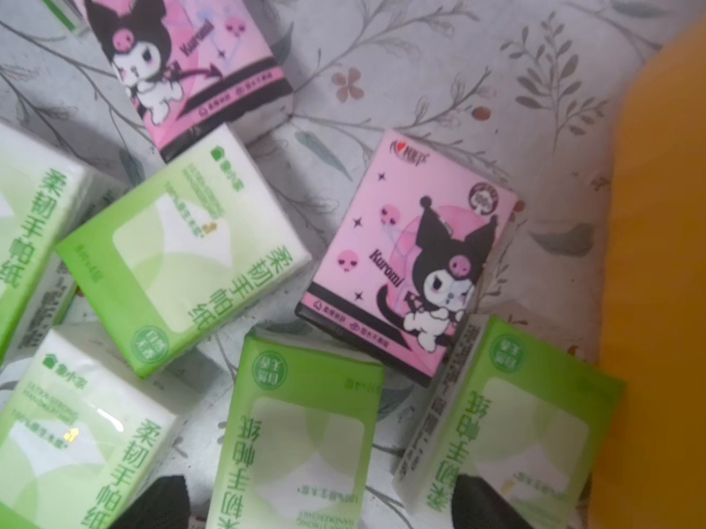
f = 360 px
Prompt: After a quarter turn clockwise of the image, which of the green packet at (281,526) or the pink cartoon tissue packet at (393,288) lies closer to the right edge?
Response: The pink cartoon tissue packet

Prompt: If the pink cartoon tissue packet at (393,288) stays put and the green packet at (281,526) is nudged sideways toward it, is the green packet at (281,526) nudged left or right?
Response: Right

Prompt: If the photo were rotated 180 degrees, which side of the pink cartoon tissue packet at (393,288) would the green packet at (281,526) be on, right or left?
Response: Right

